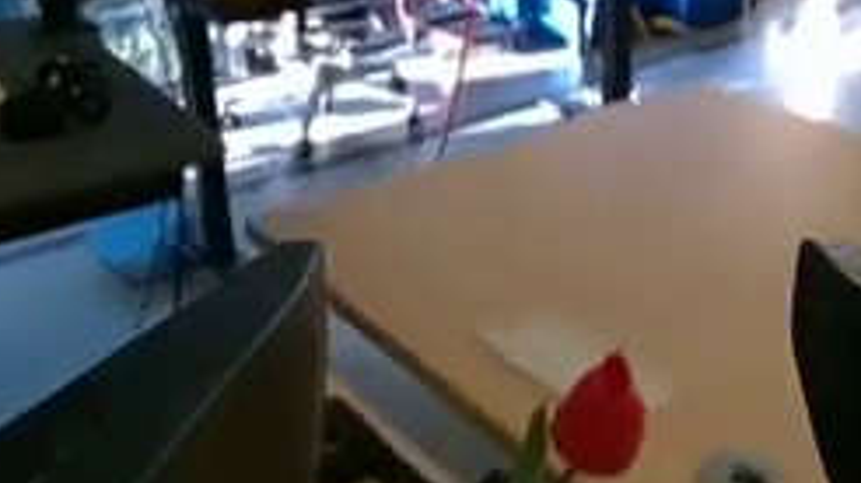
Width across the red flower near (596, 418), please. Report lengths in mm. 36 millimeters.
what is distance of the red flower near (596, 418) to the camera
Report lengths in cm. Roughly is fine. 45 centimeters.
